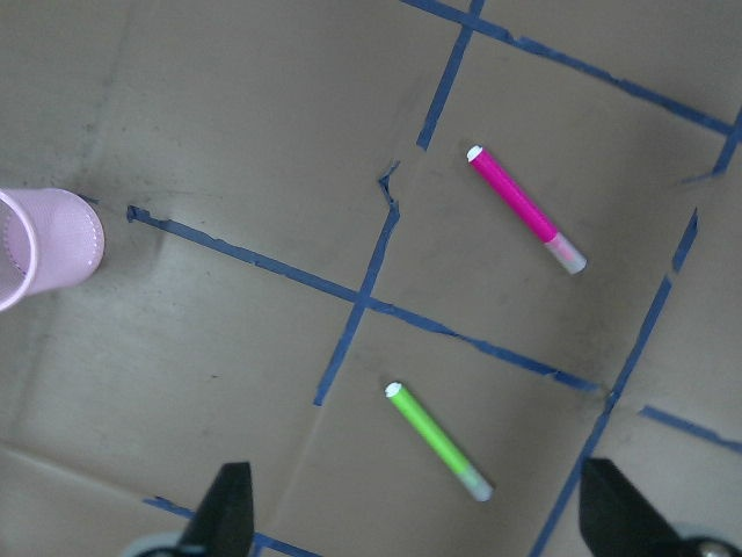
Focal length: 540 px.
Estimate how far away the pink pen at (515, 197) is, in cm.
45.1
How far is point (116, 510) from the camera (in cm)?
48.0
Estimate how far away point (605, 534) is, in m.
0.13
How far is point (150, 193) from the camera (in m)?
0.44
